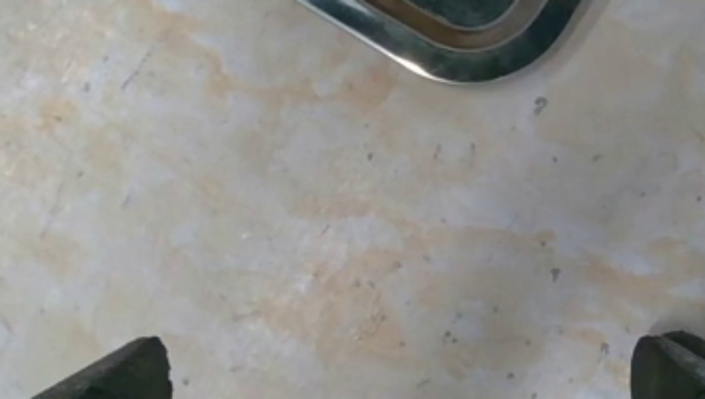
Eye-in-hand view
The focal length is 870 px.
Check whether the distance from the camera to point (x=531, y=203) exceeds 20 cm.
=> yes
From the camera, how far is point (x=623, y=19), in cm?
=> The camera is 28.4 cm from point (x=623, y=19).
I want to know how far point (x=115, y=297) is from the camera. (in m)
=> About 0.312 m.
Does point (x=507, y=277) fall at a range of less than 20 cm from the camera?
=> no
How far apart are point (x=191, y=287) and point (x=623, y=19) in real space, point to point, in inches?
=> Somewhere around 6.8 in.
